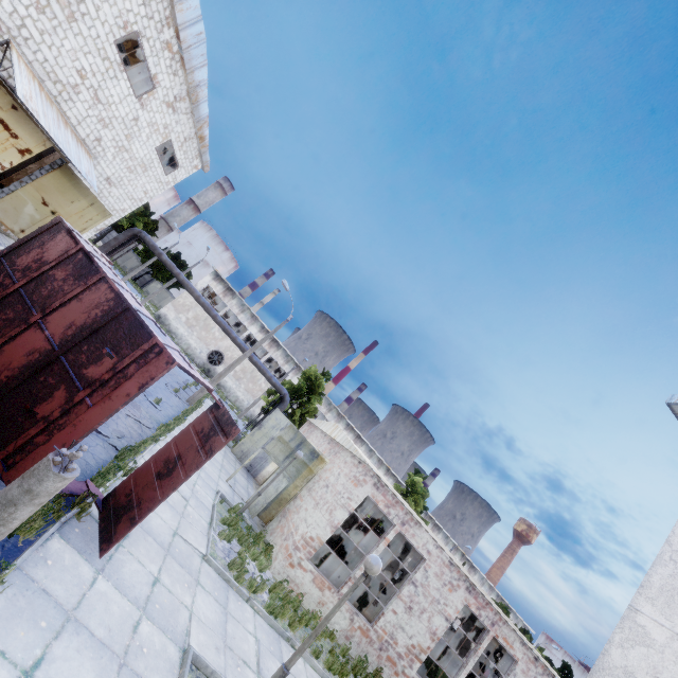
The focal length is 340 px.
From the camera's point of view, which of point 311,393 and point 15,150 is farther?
point 311,393

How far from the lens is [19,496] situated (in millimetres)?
4105

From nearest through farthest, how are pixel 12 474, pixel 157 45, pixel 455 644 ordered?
pixel 12 474, pixel 157 45, pixel 455 644

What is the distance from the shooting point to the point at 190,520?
981 centimetres

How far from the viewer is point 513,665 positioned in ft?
46.9

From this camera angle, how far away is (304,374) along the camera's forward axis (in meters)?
30.1

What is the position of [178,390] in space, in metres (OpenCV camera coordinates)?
(-10.01, 3.20, 21.14)

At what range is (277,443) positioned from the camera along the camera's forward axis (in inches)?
630

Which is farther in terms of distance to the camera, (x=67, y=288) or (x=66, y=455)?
(x=67, y=288)

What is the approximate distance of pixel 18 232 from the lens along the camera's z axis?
15625 mm

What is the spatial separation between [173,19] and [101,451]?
16496mm

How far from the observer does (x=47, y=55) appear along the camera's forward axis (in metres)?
11.6

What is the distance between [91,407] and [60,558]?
7.55ft

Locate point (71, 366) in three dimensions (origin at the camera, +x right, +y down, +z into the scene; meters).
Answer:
(-4.94, 0.50, 6.26)

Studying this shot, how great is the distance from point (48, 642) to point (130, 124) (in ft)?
65.0

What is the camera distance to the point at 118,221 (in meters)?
47.1

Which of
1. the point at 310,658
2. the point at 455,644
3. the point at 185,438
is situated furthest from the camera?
the point at 455,644

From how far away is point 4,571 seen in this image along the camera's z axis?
13.9 ft

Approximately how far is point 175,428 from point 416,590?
1219 cm

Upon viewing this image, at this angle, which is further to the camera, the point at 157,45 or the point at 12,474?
the point at 157,45

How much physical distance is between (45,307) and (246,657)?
333 inches

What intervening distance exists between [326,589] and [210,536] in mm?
5419

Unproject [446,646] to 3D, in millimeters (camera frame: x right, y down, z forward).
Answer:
(7414, 21220, 23375)
